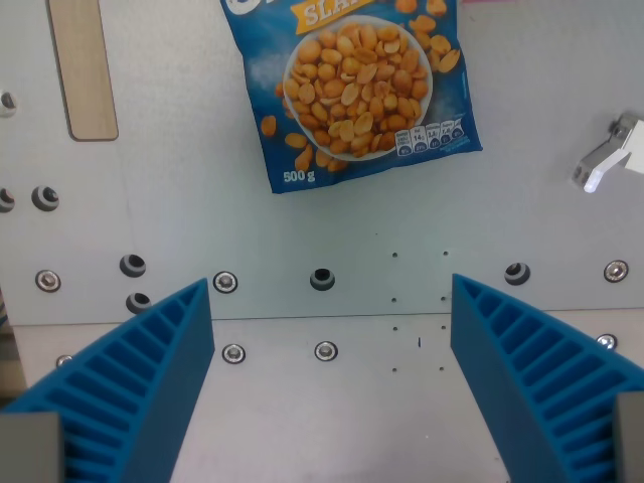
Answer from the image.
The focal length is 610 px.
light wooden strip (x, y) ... 83,65
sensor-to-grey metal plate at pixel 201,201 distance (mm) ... 413
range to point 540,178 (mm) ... 411
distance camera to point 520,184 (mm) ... 412
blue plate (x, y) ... not in view
